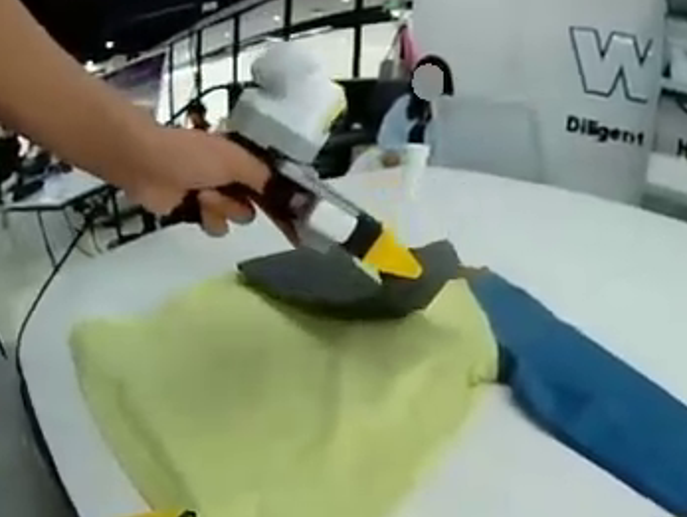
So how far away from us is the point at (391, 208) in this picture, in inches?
Approx. 31.1 inches
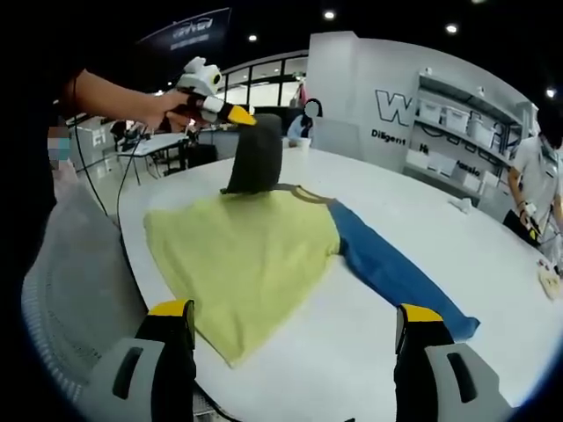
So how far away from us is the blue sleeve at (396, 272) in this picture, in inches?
Approx. 10.8 inches
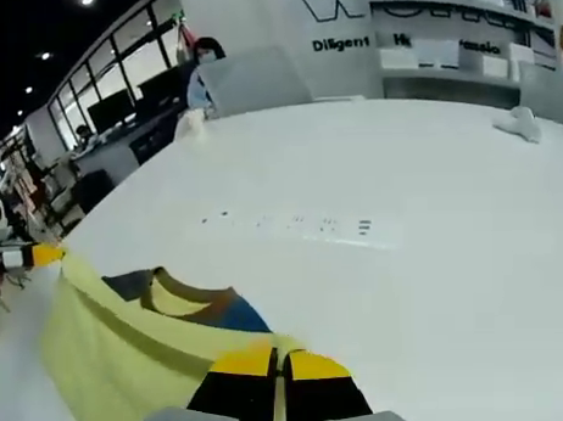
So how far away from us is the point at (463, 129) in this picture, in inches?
Approx. 17.5 inches
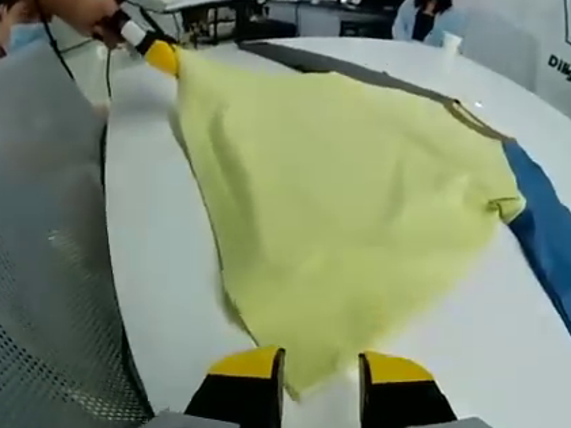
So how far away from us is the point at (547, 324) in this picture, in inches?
Approx. 5.1 inches
